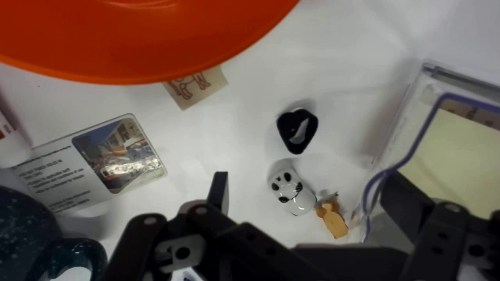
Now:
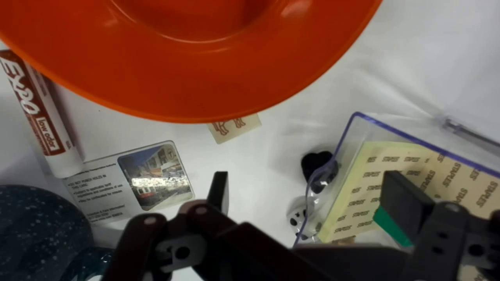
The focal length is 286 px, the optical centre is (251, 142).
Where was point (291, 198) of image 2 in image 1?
[271, 162]
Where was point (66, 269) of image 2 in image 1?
[31, 266]
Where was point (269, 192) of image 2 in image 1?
[247, 159]
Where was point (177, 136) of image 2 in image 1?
[136, 107]
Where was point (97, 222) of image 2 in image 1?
[62, 212]
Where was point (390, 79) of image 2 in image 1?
[364, 23]
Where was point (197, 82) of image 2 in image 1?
[147, 38]
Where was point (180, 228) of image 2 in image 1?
on the gripper
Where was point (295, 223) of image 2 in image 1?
[277, 187]
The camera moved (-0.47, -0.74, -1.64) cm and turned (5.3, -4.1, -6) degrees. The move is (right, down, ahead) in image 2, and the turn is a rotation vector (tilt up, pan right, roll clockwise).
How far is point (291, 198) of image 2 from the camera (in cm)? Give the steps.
Match in image 1: (271, 162)
Lens distortion: small
With the camera's turn undone = (271, 162) rotated by (-5.3, 4.1, 6) degrees = (288, 192)
Shift in y = 192 - 198 = -6 px, too small to triangulate
Depth ≈ 24.2 cm
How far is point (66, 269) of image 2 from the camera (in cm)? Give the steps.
Match in image 1: (31, 266)
Lens distortion: small
With the camera's turn undone = (31, 266) rotated by (-5.3, 4.1, 6) degrees = (41, 268)
Shift in x = 41 - 66 = -25 px
Pixels from centre = 41 - 251 = -210 px
Depth = (focal length · move right - pixels from centre · move ahead) / shift = (286 · (-0.47) - (-210) · (-1.64)) / (-25) = (-134.42 - 344.4) / (-25) = -478.82 / (-25) = 19.2 cm
